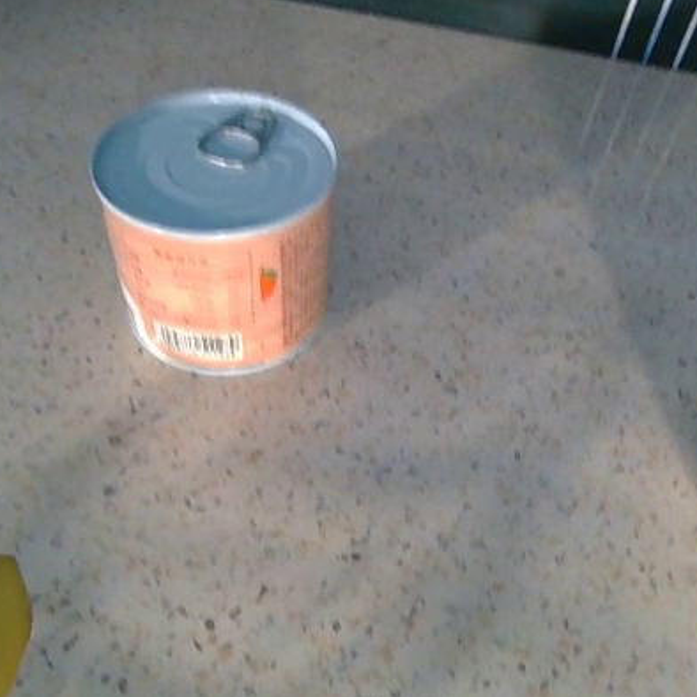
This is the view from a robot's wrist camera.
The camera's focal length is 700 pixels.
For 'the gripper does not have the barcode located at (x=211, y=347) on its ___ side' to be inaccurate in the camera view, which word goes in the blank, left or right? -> Left
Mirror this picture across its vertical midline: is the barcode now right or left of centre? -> Right
